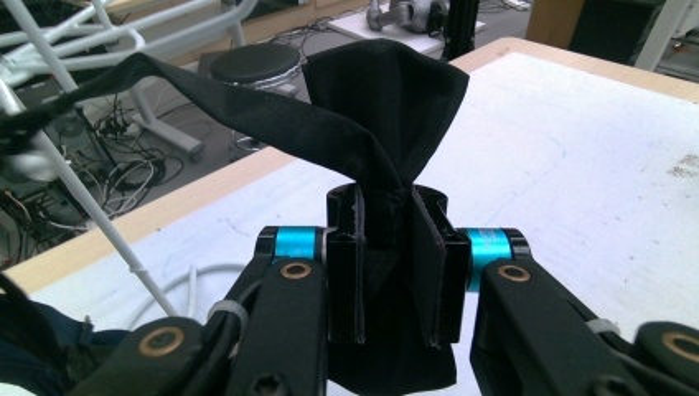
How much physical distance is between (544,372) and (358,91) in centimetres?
7.5

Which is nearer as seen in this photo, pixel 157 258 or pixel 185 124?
pixel 157 258

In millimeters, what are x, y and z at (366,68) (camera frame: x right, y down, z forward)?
(5, -34, 95)

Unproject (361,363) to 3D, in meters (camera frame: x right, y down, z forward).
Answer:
(0.003, 0.042, 0.090)

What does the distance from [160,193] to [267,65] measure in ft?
2.164

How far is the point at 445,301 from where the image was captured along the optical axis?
3.15 inches

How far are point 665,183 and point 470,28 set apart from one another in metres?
1.211

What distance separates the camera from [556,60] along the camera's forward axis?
0.604 m

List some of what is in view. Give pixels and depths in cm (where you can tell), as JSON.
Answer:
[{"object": "black round stool", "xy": [254, 63], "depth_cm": 121.3}, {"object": "white worktop", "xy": [594, 141], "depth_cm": 41.6}, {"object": "white wire rack", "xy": [81, 198]}]

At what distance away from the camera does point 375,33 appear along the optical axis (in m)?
2.558

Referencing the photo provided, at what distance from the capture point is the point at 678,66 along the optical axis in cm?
170.5

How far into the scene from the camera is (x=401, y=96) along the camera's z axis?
98 mm

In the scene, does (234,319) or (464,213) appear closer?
(234,319)

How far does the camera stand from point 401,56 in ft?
0.313

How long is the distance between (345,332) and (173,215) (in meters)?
0.341

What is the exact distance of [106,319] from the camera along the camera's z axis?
0.904 ft

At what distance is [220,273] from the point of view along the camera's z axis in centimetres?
30.3

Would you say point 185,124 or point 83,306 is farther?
point 185,124
